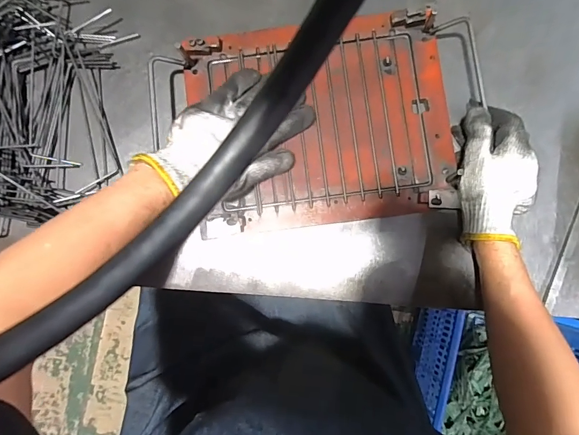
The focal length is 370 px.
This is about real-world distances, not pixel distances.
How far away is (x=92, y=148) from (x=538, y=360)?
20.88 inches

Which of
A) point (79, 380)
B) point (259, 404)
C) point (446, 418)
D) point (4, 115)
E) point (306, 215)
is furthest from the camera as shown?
point (79, 380)

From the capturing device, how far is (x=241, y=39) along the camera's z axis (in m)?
0.457

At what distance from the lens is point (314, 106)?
0.436 metres

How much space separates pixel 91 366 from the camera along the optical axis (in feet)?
3.758

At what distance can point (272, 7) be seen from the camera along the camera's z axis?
0.474m

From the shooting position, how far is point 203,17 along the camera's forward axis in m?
0.480

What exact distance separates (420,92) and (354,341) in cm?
34.2

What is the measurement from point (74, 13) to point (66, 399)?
112.5 cm

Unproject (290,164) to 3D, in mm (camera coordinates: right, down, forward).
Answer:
(2, -60, 425)

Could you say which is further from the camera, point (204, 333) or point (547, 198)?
point (204, 333)

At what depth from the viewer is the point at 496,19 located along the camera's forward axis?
0.440 m

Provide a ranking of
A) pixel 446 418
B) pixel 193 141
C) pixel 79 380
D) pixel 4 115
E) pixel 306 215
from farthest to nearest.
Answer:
pixel 79 380
pixel 446 418
pixel 4 115
pixel 306 215
pixel 193 141

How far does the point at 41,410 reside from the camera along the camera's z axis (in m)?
1.124

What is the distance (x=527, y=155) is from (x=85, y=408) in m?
1.313

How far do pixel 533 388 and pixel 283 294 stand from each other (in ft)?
0.857

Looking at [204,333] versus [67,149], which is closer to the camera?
[67,149]

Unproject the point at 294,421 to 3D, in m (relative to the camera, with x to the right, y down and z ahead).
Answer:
(0.005, 0.153, 0.268)

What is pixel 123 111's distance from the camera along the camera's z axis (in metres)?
0.471

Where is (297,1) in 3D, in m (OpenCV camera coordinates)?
(0.012, -0.268, 0.469)

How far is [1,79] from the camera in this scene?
1.534 feet

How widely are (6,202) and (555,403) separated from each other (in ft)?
1.965

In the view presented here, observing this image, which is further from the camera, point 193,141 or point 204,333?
point 204,333
